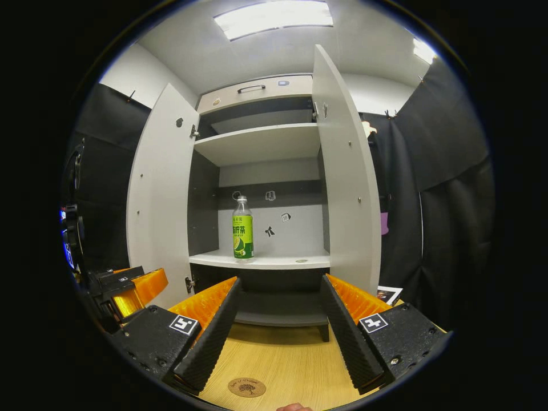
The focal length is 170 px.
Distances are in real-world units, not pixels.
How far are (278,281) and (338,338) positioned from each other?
0.686 m

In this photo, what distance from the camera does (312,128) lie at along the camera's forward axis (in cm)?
50.0

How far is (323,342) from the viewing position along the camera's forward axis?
34.8 centimetres

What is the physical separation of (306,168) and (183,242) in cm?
62.8

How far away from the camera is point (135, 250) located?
0.297m

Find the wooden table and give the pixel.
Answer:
[282, 365]

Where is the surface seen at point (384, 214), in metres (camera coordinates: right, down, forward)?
(0.651, 0.048, 0.862)

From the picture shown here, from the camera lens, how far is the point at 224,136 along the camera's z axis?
0.542 meters

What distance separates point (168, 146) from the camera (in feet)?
1.438

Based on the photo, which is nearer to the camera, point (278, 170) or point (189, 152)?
point (189, 152)

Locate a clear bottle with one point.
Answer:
[242, 228]

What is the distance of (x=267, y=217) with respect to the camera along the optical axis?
79.1 centimetres

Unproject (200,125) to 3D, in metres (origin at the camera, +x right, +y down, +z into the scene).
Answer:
(-0.313, -0.399, 0.608)

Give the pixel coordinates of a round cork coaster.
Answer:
[246, 387]

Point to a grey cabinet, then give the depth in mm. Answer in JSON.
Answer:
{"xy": [259, 142], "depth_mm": 613}

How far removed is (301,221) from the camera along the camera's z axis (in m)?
0.762

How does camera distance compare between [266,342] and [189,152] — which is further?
[189,152]

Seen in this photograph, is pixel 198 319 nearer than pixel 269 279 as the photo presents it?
Yes

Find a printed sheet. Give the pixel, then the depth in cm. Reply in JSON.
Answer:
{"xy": [387, 294], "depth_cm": 41.5}

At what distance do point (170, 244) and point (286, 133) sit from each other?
554 millimetres

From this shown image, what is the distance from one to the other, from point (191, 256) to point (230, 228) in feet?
0.949

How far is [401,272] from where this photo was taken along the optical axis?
30.96 inches
